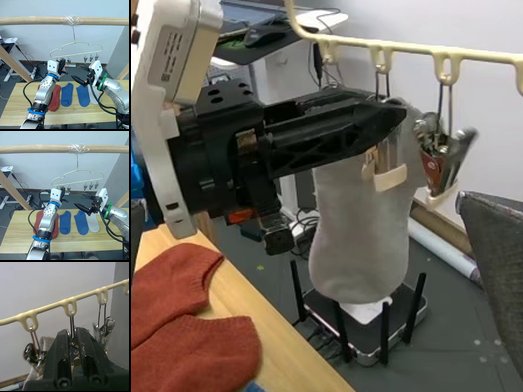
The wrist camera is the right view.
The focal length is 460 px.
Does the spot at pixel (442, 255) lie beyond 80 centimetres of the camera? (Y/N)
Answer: Y
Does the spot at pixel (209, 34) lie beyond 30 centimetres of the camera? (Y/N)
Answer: N
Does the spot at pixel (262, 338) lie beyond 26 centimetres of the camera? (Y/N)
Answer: Y
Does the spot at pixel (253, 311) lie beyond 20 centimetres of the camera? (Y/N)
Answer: Y
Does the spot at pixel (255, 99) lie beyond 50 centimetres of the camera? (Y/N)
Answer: N
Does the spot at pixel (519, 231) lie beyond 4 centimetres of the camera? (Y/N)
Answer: Y
